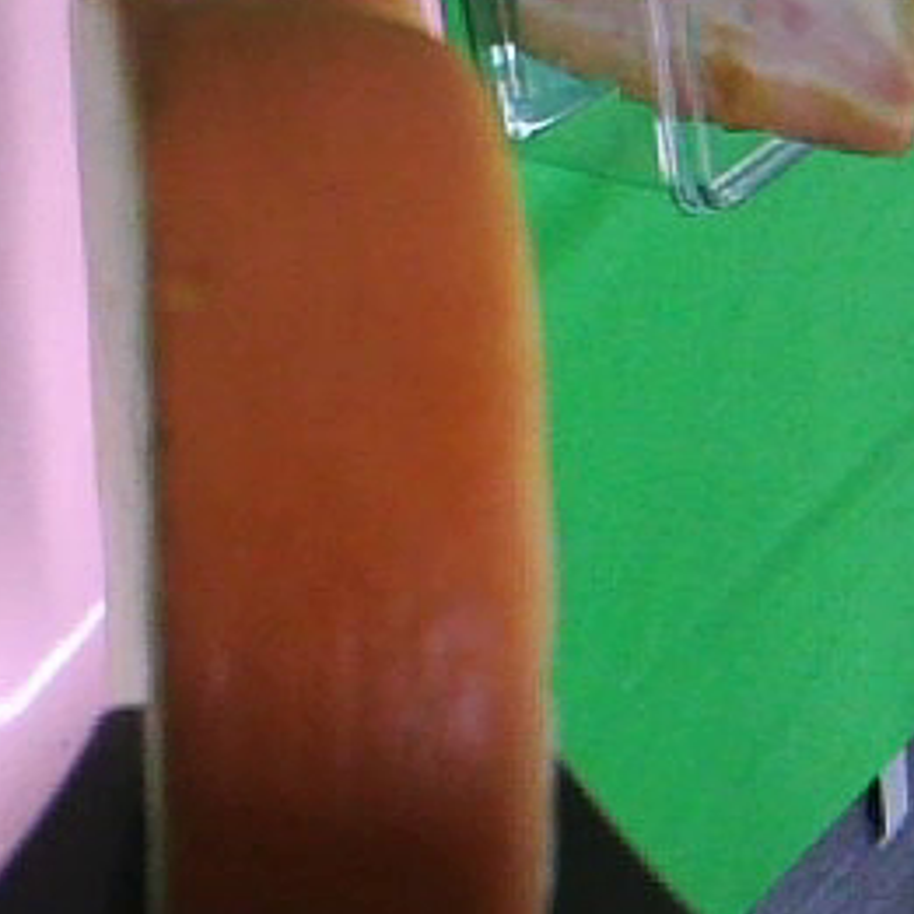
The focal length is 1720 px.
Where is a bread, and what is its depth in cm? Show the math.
Location: (320, 337)
Endpoints: (149, 628), (551, 597)
Size in the image = √((551 - 149)² + (628 - 597)²) = 403 px
Real size ≈ 1.8 cm
Depth = focal length · real size / size in the image = 1720 · 1.8 / 403 = 7.7 cm
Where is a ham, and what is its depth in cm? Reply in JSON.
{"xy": [779, 29], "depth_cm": 26.9}
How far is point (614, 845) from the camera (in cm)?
9.6
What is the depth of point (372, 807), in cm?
7.5
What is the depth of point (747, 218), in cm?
39.6
